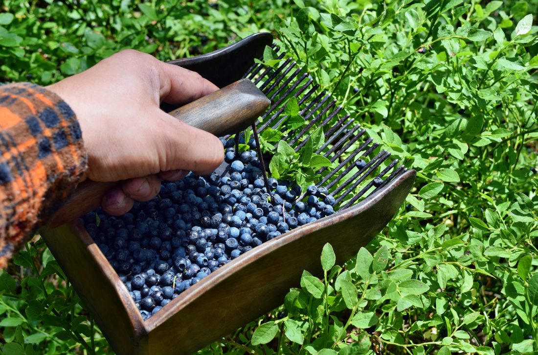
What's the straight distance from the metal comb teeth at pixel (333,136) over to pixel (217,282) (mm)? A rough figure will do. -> 150
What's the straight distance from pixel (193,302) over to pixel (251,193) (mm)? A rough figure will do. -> 99
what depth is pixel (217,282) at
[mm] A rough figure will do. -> 281
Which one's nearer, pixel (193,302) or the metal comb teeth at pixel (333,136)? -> pixel (193,302)
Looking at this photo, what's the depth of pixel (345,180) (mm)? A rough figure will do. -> 379
